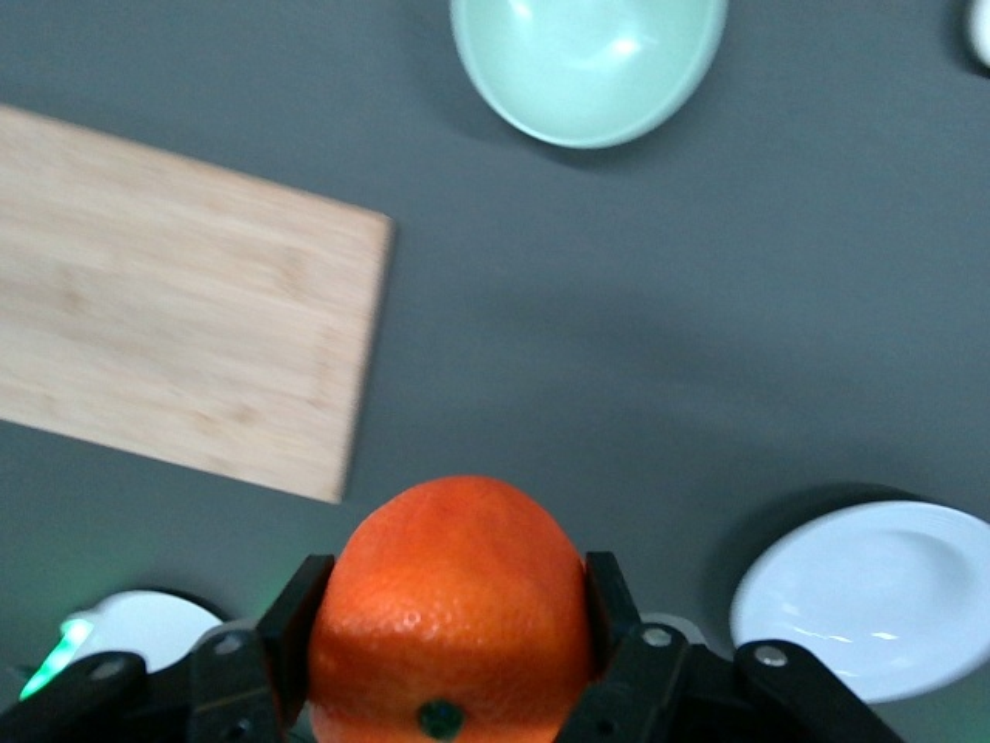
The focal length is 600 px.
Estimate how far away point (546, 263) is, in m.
0.412
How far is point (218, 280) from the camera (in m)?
0.413
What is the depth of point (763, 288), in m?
0.412
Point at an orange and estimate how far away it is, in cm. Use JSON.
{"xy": [450, 610], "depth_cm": 11.7}
